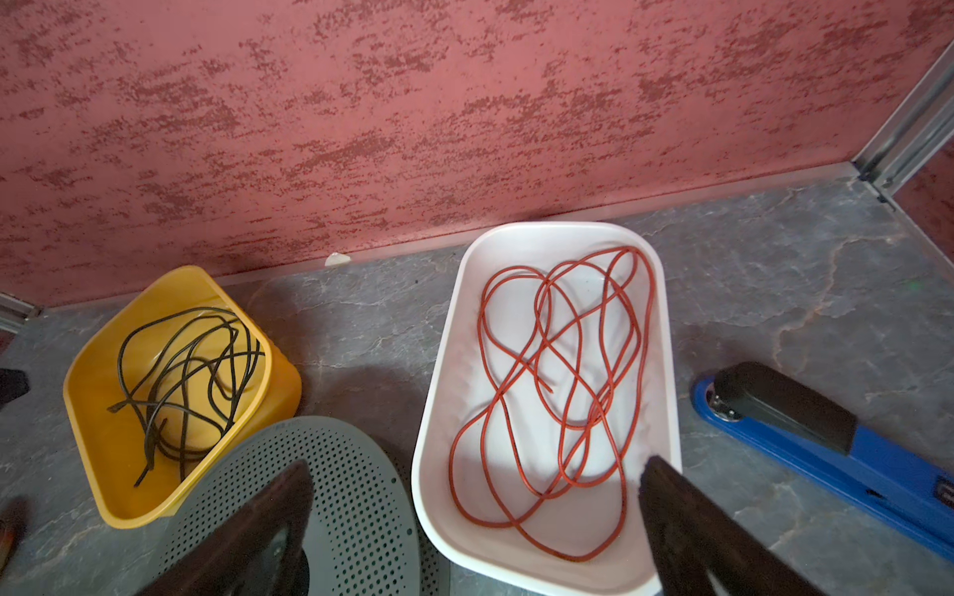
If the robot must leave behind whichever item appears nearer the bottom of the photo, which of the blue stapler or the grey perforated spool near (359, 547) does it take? the blue stapler
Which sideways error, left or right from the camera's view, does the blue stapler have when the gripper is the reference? right
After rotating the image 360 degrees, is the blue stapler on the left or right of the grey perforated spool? right
